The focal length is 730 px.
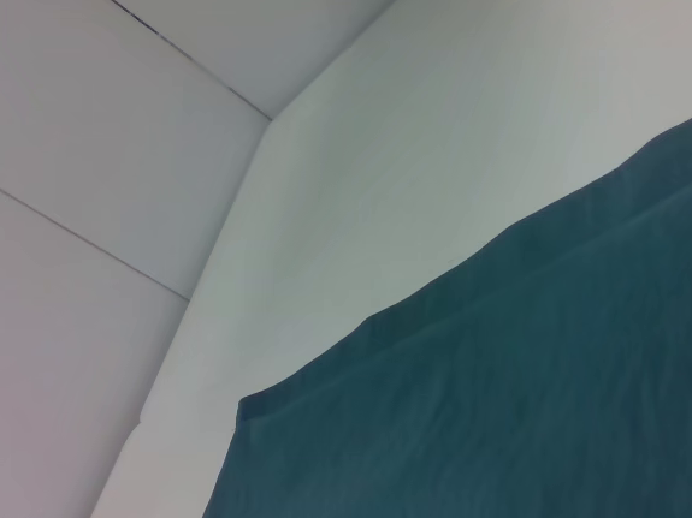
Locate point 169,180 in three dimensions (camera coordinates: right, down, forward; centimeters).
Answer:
(-27.7, -12.3, 115.1)

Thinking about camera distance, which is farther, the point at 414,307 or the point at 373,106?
the point at 373,106

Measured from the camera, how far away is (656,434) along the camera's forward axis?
0.999 feet

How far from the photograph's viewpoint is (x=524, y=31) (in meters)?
0.642

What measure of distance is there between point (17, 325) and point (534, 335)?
2.446ft

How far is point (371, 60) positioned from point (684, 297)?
73.9cm

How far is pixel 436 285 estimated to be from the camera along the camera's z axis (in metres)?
0.522

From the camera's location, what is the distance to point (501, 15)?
70.9 cm

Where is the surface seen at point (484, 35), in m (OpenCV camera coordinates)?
(0.136, -0.219, 0.716)

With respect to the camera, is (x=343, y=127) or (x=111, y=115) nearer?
(x=343, y=127)

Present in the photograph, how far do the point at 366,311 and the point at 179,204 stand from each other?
64.0 cm

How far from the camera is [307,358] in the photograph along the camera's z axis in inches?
24.88

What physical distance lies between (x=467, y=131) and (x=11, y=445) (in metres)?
0.657

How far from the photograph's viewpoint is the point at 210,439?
713 millimetres

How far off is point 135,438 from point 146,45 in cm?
63.0

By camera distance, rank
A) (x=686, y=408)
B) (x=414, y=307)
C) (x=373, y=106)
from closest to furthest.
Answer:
(x=686, y=408) < (x=414, y=307) < (x=373, y=106)

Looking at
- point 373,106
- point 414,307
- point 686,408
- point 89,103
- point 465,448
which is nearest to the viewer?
point 686,408

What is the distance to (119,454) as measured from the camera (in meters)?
0.931

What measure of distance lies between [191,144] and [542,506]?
980 millimetres

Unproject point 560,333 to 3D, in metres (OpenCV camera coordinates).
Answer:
(0.114, 0.040, 0.388)

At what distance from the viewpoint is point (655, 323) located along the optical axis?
13.33 inches

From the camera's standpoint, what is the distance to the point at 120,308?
1.032m

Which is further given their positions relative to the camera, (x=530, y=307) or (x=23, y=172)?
(x=23, y=172)
